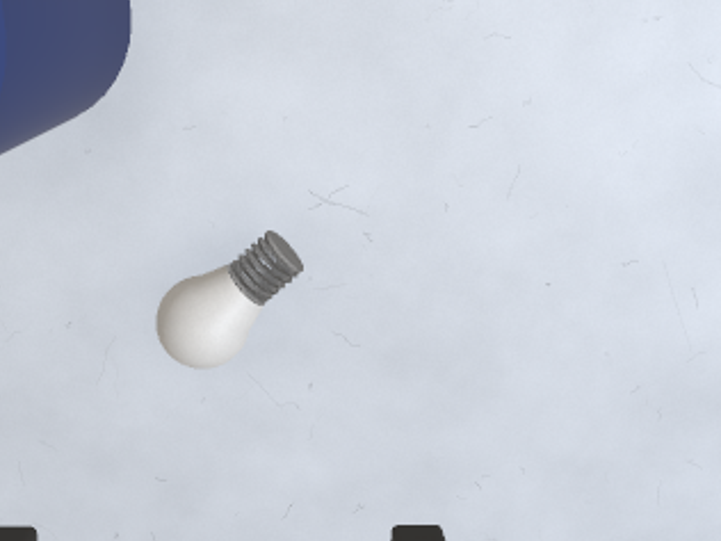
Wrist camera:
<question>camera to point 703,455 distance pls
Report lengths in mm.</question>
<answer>282 millimetres</answer>
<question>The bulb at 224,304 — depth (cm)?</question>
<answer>22.3 centimetres</answer>
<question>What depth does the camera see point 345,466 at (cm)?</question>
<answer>27.4 centimetres</answer>
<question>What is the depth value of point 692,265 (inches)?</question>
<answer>10.1 inches</answer>
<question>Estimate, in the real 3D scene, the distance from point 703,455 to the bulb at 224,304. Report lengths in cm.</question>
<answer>18.1 centimetres</answer>
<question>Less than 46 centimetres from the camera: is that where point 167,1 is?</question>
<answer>yes</answer>
